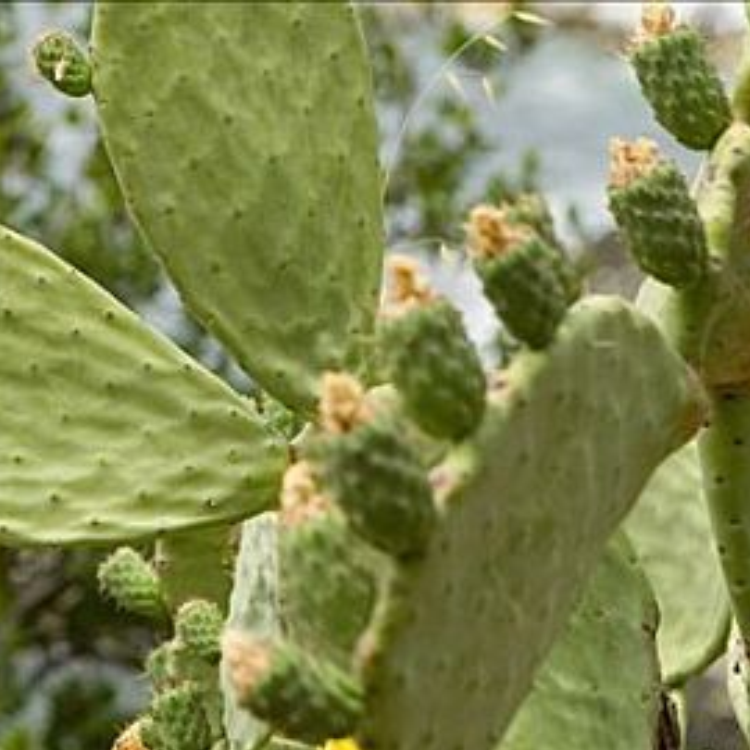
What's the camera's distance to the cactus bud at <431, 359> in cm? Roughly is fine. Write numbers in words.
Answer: one hundred ninety-four centimetres
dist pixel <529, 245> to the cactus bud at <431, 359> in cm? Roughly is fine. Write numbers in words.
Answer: nine centimetres
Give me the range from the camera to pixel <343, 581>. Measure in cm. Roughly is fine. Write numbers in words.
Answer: one hundred ninety-eight centimetres
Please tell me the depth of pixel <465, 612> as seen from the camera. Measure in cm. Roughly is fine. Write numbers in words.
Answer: one hundred ninety-eight centimetres
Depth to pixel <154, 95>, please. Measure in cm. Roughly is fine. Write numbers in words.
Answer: two hundred thirty-seven centimetres
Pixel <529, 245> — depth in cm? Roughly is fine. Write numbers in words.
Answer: two hundred one centimetres
